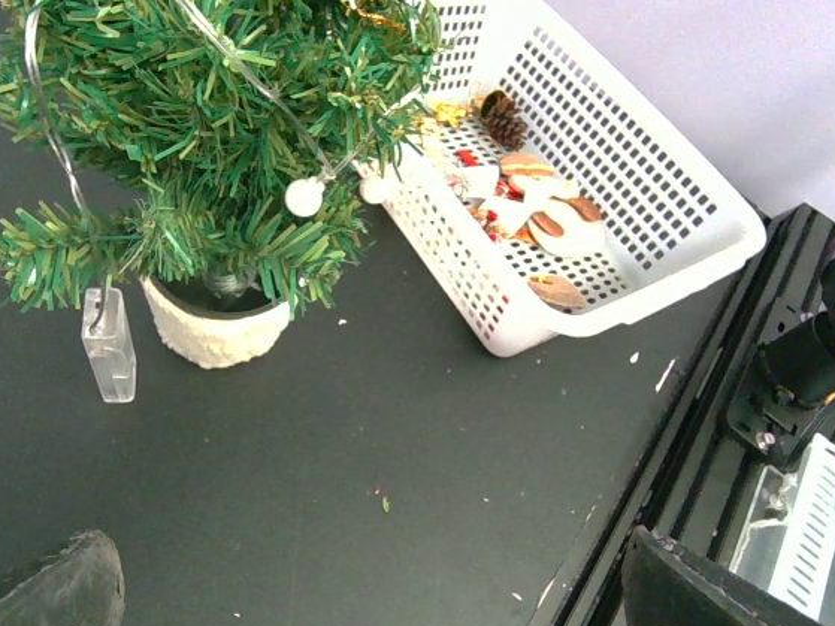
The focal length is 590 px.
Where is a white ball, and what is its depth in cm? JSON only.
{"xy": [305, 193], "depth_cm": 24.1}
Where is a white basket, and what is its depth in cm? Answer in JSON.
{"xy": [680, 227], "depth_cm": 50.2}
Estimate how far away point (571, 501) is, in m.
0.408
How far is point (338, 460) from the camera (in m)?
0.378
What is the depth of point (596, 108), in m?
0.532
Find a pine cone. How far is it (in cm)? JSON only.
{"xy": [501, 118], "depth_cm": 57.7}
